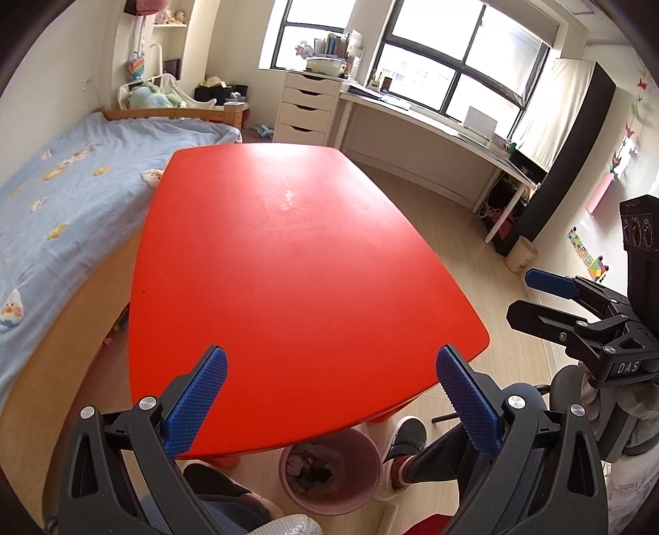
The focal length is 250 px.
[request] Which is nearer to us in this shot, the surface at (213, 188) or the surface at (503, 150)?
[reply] the surface at (213, 188)
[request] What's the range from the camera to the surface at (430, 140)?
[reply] 1.71 m
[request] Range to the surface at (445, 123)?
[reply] 1.56 m
